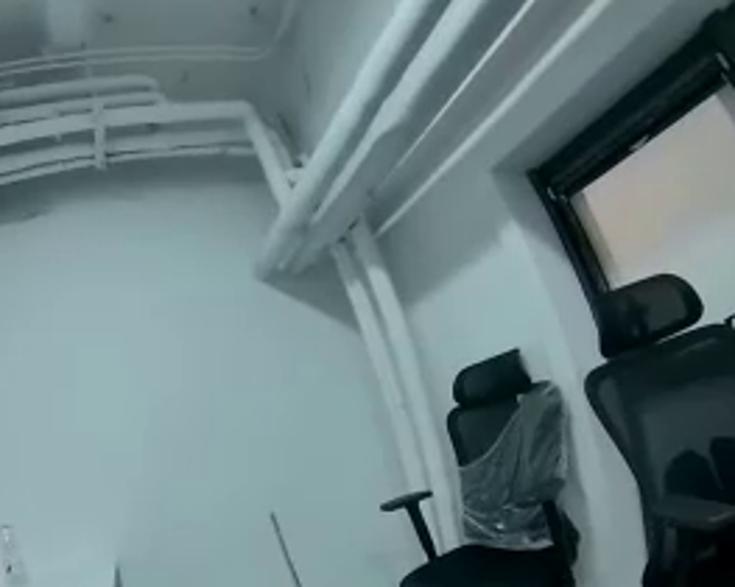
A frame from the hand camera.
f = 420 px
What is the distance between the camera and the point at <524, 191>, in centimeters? The depth is 194.6 centimeters.
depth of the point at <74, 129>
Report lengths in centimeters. About 174.6 centimeters.
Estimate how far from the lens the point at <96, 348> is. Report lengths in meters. 1.761 meters or so.
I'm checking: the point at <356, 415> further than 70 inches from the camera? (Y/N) Y
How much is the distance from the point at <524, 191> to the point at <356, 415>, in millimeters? I get 1360 millimeters.
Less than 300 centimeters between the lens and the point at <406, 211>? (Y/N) Y
